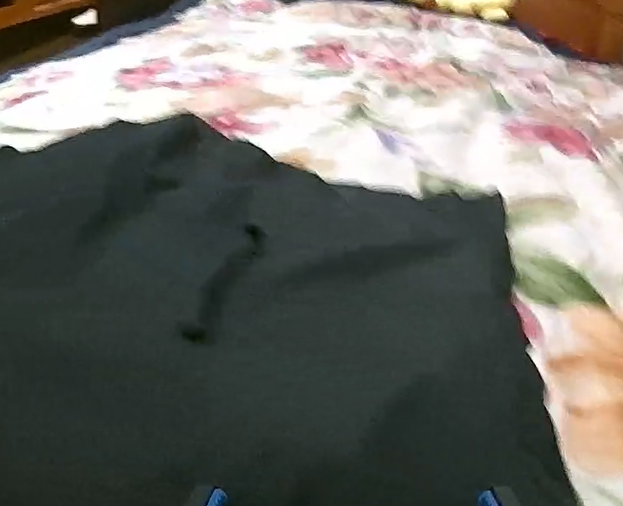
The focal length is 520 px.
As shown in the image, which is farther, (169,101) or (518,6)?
(518,6)

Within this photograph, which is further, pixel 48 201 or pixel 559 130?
pixel 559 130

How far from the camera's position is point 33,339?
0.183 metres

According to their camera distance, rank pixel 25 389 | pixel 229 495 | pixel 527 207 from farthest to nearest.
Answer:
pixel 527 207
pixel 25 389
pixel 229 495

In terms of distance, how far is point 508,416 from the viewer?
148mm

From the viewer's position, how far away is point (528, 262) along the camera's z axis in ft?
1.034

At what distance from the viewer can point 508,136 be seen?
1.779 feet

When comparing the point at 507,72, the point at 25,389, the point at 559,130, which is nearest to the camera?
the point at 25,389

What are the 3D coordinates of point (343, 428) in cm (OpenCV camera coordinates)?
(0.9, 4.9, 14.0)

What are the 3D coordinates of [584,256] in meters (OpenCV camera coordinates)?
(0.187, -0.005, 0.326)

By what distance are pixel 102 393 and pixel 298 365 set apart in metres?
0.067

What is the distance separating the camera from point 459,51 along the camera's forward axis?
1113 mm

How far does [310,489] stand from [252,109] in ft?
1.668

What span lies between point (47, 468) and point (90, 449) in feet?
0.051

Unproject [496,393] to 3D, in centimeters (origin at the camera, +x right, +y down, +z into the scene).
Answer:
(6.0, 4.4, 15.6)

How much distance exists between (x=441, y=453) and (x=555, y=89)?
3.001ft

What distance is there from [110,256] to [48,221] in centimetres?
5.5

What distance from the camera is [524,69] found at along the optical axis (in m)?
0.999

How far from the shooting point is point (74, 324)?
19.1 centimetres

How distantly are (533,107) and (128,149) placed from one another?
58.2cm

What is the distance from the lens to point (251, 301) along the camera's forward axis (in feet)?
0.668

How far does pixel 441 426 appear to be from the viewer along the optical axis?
0.141 meters

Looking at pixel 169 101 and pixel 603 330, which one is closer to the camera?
pixel 603 330
